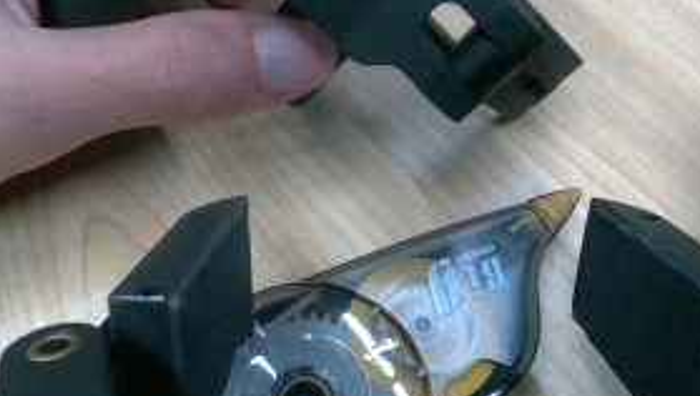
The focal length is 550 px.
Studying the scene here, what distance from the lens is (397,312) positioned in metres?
0.109

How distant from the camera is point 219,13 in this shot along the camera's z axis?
110mm

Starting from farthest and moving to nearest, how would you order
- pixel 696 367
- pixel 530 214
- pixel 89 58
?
pixel 530 214 → pixel 89 58 → pixel 696 367

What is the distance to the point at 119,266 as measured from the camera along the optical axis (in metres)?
0.129

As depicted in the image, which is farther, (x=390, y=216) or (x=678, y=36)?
(x=678, y=36)

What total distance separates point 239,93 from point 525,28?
0.056 meters

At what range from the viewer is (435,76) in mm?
92

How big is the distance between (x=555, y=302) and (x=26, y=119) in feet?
0.380

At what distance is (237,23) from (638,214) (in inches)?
3.21

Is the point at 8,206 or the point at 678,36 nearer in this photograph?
the point at 8,206

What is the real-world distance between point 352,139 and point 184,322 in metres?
0.094

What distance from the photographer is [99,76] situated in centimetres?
10.1

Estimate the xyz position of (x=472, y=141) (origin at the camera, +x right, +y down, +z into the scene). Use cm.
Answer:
(3.4, -1.6, 15.2)

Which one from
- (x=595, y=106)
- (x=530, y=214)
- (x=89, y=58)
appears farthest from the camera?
(x=595, y=106)

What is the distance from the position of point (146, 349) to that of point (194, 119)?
6.1 centimetres

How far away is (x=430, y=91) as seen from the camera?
0.094 metres

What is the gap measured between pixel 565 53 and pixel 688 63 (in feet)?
0.219

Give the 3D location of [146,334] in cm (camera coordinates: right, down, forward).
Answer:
(-2.4, 1.6, 6.5)

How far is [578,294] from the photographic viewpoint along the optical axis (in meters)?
0.112

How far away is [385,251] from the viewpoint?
117 millimetres

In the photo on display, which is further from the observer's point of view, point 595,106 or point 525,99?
point 595,106

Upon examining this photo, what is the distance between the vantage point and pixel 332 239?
13.4 cm

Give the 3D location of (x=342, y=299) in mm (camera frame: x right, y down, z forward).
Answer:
(-1, 21, 110)
